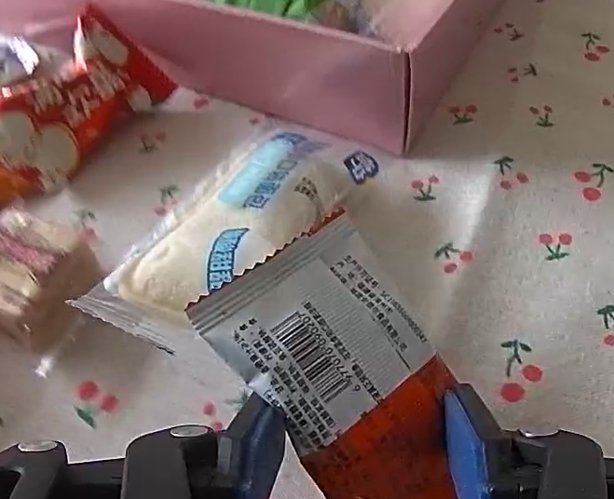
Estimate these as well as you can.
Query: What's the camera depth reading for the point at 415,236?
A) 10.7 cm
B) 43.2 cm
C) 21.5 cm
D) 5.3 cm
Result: C
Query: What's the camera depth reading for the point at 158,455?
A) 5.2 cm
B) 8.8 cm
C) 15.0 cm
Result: B
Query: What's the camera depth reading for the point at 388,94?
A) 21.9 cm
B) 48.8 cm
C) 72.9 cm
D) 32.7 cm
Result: A
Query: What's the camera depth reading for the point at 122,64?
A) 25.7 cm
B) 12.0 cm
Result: A
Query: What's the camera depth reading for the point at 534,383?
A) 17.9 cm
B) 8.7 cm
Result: A
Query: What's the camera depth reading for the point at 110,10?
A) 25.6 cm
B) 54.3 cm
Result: A
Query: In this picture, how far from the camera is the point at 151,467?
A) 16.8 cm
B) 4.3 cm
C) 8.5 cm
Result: C
